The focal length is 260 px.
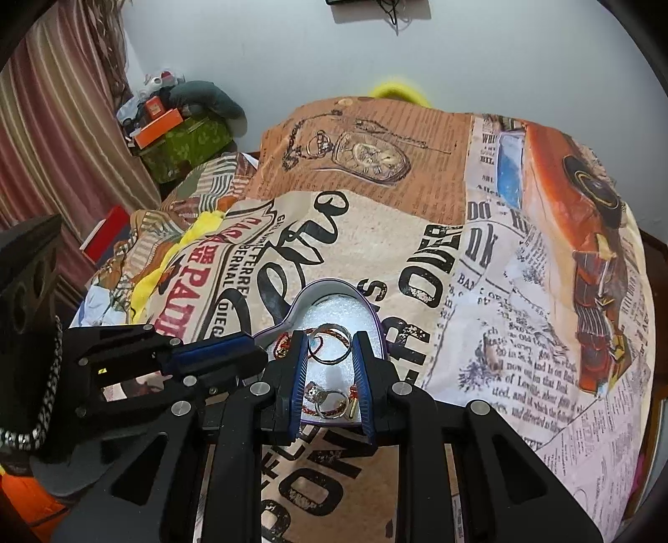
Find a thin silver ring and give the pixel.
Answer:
(348,339)

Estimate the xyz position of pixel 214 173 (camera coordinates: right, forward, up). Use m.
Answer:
(-0.416, 0.847, 0.385)

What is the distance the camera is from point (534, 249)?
0.718ft

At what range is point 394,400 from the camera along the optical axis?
0.239 ft

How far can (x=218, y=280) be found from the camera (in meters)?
0.241

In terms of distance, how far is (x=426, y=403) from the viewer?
0.225 ft

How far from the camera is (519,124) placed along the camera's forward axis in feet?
1.143

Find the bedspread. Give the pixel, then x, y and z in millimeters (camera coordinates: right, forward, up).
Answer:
(459,209), at (165, 281, 83)

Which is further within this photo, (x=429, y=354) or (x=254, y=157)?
(x=254, y=157)

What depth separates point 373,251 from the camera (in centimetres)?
24.0

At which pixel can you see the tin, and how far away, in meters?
[330, 286], 0.182 meters

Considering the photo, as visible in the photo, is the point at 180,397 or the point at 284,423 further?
the point at 180,397

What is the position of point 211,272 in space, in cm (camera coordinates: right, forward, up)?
(-11.8, 24.9, 0.4)

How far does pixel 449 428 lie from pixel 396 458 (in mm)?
84

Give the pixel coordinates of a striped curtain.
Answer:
(50,125)

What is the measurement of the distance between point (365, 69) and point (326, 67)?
191 mm

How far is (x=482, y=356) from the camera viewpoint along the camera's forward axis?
0.158 m

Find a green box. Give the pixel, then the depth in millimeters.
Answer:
(183, 141), 1122 millimeters

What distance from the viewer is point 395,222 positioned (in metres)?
0.262

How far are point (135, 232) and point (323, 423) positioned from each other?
3.096 feet

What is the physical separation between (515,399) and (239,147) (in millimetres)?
1834

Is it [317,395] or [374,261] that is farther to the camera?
[374,261]
